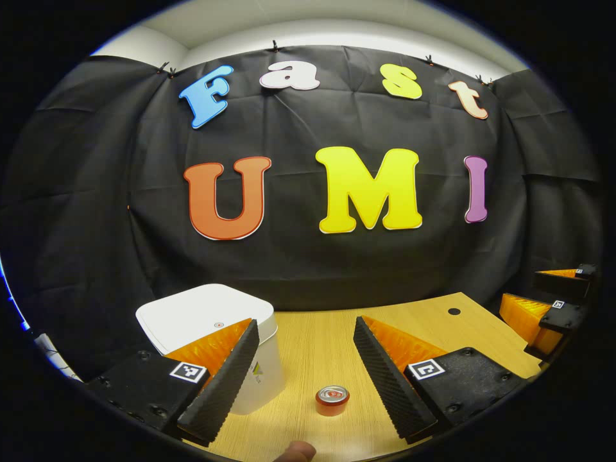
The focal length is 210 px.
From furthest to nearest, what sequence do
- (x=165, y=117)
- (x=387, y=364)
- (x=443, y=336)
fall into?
(x=165, y=117) → (x=443, y=336) → (x=387, y=364)

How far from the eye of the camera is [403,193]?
611 mm

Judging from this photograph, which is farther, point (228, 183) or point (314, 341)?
point (228, 183)

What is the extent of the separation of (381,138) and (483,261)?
0.708m

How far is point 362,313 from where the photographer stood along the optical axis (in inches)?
25.72

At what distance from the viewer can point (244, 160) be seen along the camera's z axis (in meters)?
0.608

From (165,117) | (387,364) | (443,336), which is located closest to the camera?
(387,364)

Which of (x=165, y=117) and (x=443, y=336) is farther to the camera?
(x=165, y=117)

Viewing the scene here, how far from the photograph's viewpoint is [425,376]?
0.052m

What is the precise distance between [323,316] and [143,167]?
0.952m

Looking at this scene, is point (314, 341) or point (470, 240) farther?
point (470, 240)

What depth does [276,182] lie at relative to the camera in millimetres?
612

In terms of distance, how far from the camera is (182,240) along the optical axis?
0.607m

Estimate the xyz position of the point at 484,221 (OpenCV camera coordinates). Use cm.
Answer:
(72.2, -5.4, 61.2)

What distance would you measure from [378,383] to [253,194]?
2.021 feet

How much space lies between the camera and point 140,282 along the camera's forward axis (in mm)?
580

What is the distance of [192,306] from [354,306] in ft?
1.794

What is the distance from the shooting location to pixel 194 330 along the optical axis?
22.2 cm

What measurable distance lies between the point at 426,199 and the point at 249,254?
620 millimetres

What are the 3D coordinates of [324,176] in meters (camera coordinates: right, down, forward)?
(0.050, -0.193, 0.614)

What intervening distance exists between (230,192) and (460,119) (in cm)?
96.5

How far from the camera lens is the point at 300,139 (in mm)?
608

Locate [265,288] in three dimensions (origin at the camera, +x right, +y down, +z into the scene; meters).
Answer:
(-0.138, 0.212, 0.636)
